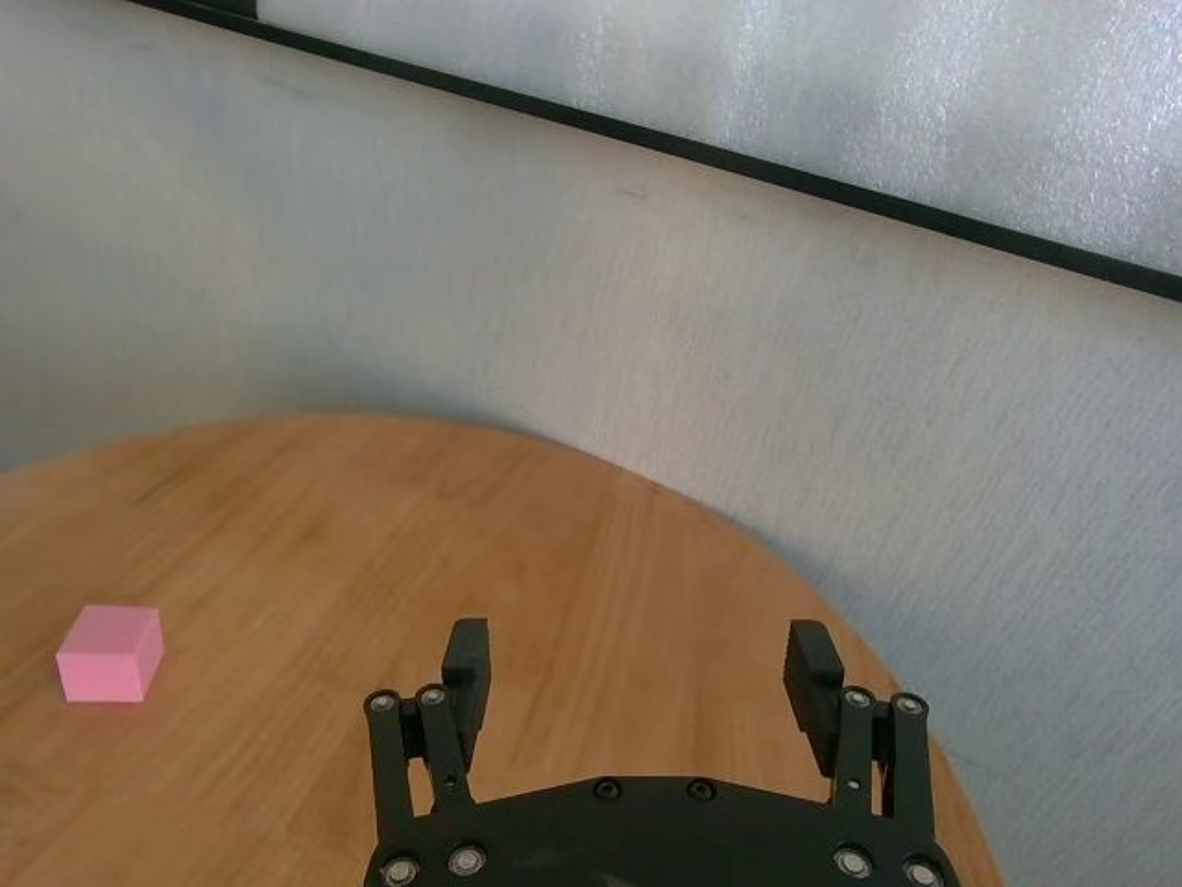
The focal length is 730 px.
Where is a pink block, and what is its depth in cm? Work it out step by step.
Pixel: (113, 647)
Endpoints: (108, 607), (108, 701)
Span in the image = 701 - 607 = 94 px
Physical span ≈ 4.1 cm
Depth = focal length × physical span / span in the image = 730 × 4.1 / 94 = 31.8 cm
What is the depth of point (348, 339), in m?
0.657
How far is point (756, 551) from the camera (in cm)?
51.9
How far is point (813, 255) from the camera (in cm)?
45.6
